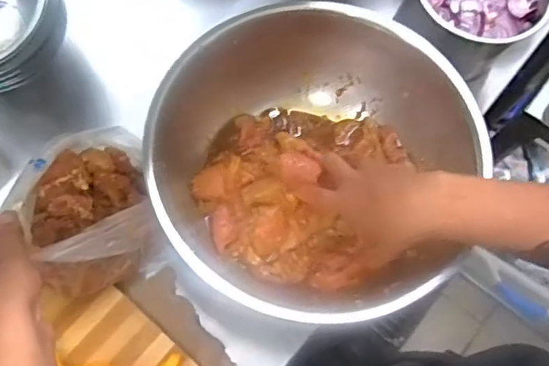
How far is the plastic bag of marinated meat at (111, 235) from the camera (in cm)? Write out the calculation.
Endpoints: (59, 139), (112, 285)
Real span ≈ 15.6 cm
Apparent span = sqrt((112 - 59)^2 + (285 - 139)^2) = 155 px
Focal length ≈ 540 px
Distance = focal length * real span / apparent span = 540 * 15.6 / 155 = 54.3 cm
